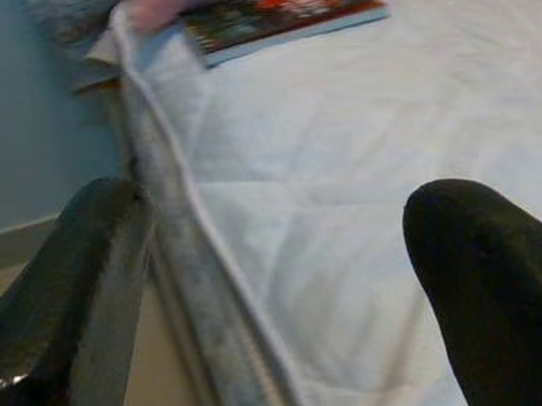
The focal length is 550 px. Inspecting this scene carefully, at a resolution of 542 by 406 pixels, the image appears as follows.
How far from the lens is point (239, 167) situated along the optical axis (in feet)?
1.451

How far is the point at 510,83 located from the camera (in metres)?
0.440

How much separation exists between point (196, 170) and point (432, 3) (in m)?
0.326

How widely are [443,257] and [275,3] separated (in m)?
0.575

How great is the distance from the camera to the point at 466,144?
1.242ft

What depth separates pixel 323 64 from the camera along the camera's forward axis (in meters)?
0.507

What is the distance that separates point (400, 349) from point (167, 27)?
20.27 inches

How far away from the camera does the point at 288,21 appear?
0.565 meters

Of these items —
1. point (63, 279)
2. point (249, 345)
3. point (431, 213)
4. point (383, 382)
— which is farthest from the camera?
point (249, 345)

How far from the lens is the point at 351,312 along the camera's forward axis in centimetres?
30.1

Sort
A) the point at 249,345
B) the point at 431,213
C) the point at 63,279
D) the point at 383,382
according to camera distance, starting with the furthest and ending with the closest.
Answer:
1. the point at 249,345
2. the point at 383,382
3. the point at 431,213
4. the point at 63,279

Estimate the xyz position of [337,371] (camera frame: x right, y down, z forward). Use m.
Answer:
(0.032, 0.082, 0.283)

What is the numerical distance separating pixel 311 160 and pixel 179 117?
7.87 inches

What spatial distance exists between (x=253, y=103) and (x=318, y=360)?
0.257 m

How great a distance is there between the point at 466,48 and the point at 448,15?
0.085m

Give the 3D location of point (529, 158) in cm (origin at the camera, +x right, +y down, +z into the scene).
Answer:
(16.3, -2.9, 35.8)

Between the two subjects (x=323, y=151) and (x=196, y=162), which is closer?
(x=323, y=151)

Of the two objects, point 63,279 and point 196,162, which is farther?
point 196,162

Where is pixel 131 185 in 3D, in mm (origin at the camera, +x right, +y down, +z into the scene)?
(-24, -3, 95)

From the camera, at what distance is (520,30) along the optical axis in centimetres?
52.2

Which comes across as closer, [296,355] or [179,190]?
[296,355]

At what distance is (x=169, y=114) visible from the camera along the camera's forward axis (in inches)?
22.95

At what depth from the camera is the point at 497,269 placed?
7.6 centimetres
